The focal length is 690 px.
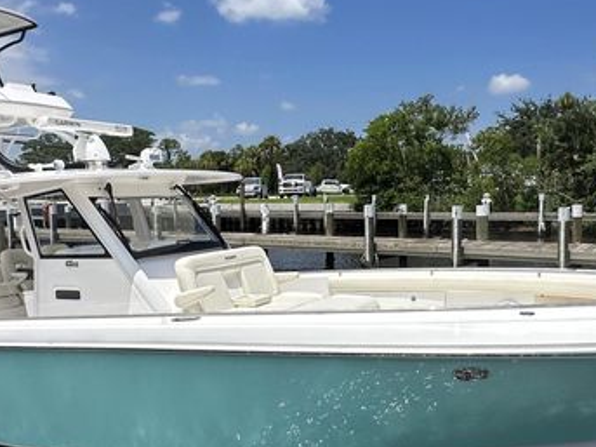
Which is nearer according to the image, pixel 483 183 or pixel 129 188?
pixel 129 188

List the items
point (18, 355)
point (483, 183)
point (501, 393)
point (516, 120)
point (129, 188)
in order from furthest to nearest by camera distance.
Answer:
point (516, 120)
point (483, 183)
point (129, 188)
point (18, 355)
point (501, 393)

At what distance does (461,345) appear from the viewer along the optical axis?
3859mm

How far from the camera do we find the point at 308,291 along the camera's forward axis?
6412mm

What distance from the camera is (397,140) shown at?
32223 mm

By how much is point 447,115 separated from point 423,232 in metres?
10.00

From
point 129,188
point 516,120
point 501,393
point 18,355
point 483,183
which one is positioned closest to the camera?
point 501,393

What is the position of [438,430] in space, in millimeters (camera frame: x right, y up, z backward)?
(842, -1237, -4078)

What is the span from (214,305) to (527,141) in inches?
1350

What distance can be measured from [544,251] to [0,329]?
35.1 ft

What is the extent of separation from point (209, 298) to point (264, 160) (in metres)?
62.2

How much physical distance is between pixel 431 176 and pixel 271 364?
2829 cm

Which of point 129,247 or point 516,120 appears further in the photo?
point 516,120

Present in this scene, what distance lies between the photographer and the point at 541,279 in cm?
612

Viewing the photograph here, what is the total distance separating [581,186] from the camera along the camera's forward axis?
2850cm

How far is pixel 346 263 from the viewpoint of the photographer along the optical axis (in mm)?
20303

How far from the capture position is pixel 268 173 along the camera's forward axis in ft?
200

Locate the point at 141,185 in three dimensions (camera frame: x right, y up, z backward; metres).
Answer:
(-1.33, 0.32, -5.92)

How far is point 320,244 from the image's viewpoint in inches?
647

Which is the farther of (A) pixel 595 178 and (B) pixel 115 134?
(A) pixel 595 178

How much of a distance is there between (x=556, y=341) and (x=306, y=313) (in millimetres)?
1501

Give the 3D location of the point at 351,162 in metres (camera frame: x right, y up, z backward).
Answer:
(2.55, 2.86, -32.51)

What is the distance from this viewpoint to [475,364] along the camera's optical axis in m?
3.86
